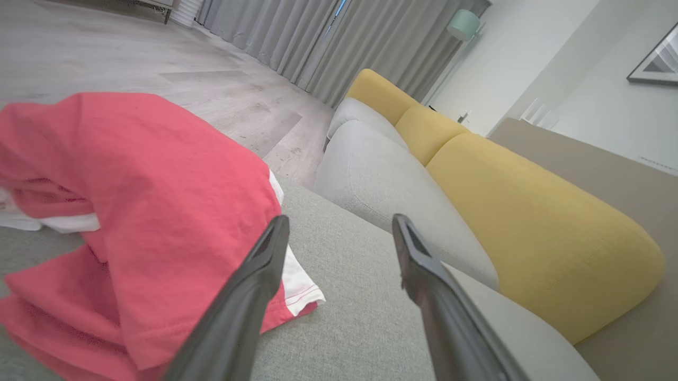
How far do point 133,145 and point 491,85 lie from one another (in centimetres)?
250.1

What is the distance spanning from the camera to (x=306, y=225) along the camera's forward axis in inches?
13.04

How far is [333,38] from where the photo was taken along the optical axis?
3151 mm

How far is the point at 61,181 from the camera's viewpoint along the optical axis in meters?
0.140

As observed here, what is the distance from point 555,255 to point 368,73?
244.4cm

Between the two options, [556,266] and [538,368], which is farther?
[556,266]

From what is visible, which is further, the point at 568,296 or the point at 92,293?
the point at 568,296

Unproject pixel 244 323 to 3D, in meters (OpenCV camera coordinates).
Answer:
(-0.024, 0.031, 0.065)

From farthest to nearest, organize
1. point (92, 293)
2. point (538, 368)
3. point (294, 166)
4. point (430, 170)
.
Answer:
1. point (430, 170)
2. point (294, 166)
3. point (538, 368)
4. point (92, 293)

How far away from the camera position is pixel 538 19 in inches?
74.91

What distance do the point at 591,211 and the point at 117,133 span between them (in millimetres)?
1002

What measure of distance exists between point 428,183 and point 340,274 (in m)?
0.917

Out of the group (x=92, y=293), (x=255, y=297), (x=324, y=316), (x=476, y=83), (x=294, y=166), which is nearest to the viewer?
(x=255, y=297)

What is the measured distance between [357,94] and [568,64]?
170.0 centimetres

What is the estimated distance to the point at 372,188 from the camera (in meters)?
0.694

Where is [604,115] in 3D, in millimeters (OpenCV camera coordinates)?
(1485, -495, 1380)

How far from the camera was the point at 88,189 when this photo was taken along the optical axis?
0.460 feet

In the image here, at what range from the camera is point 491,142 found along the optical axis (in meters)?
1.342

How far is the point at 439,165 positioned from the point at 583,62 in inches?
46.09

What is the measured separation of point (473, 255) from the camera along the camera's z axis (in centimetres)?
74.8

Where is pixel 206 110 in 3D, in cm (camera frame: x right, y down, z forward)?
(-69.2, -48.3, 133.1)

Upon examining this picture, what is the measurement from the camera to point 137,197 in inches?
5.71

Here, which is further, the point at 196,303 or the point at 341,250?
the point at 341,250
